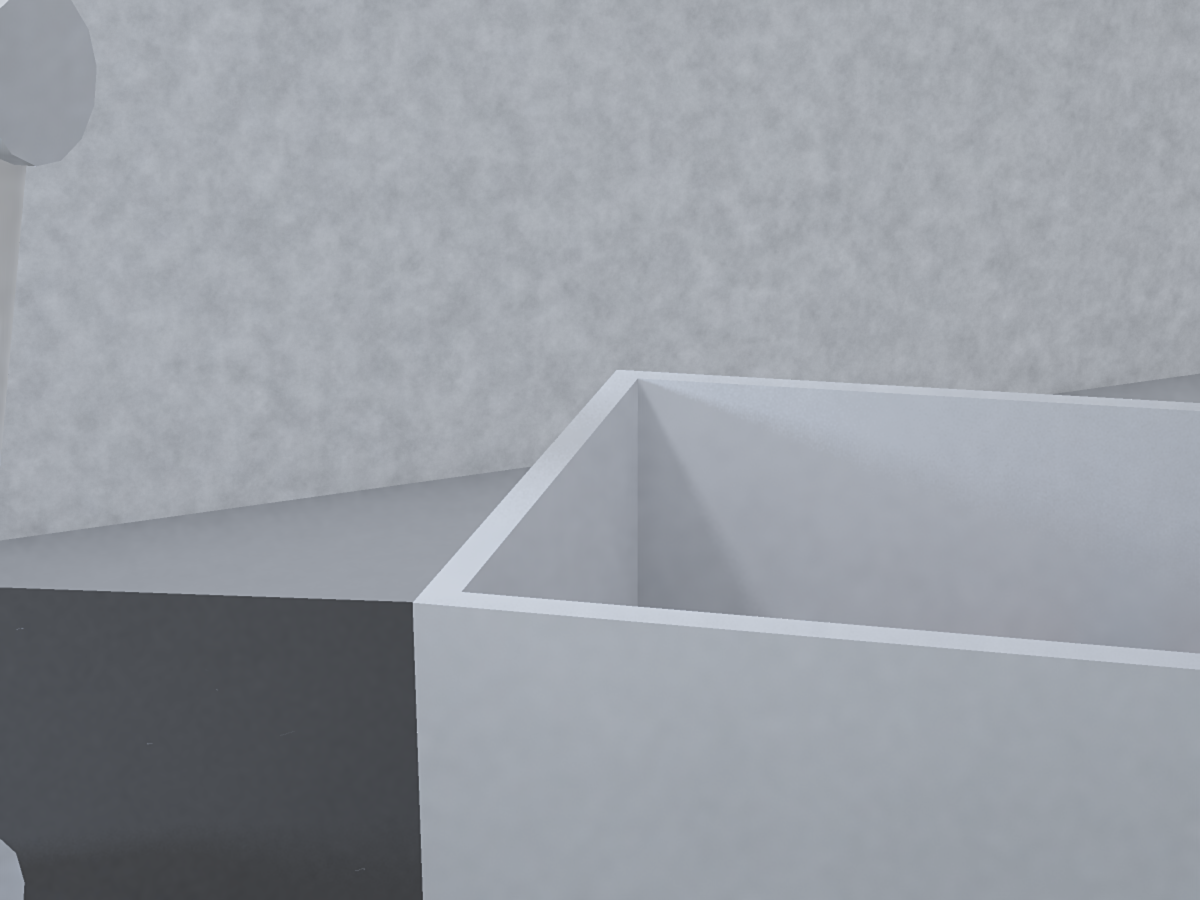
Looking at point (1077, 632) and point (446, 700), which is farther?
point (1077, 632)

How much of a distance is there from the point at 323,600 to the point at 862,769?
0.671 meters

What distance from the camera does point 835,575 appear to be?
94.3 cm

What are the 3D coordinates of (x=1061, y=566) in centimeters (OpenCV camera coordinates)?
(20.7, 5.2, 91.7)

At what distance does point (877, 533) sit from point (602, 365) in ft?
11.961

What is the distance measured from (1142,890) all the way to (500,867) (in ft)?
0.692

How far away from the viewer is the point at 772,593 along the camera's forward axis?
0.953m

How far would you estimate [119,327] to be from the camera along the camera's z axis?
4101 millimetres

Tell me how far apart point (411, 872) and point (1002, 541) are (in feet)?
1.018

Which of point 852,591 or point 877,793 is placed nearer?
point 877,793

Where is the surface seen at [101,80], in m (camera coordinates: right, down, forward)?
(-0.962, -0.713, 3.955)

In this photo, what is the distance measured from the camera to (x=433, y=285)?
435.2 cm

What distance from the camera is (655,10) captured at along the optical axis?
14.397ft

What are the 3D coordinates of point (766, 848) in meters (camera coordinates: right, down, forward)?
(0.054, 0.130, 0.670)

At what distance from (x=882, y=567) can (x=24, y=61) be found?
0.457 m

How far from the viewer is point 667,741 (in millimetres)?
667

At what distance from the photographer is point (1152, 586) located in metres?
0.910

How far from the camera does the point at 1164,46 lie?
4.959 metres

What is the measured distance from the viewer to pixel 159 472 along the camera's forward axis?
421.7cm

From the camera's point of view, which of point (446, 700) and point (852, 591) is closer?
point (446, 700)

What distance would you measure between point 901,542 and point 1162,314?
4457 millimetres
